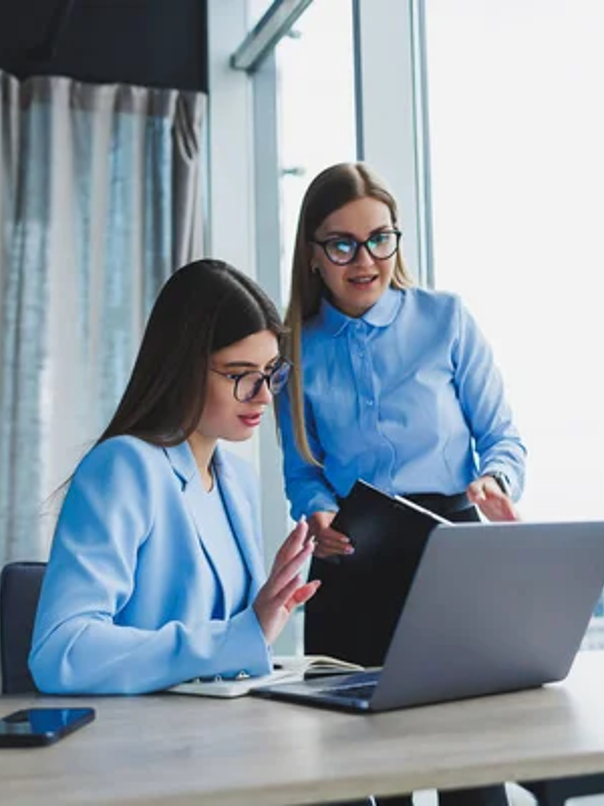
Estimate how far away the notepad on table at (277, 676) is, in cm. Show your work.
Edge pixels: (167, 691), (366, 668)
Actual size ~ 24.0 cm
Size in the image = sqrt((366 - 167)**2 + (691 - 668)**2) = 200 px
Focal length ~ 1130 px
Depth = focal length * actual size / size in the image = 1130 * 24.0 / 200 = 135.6 cm
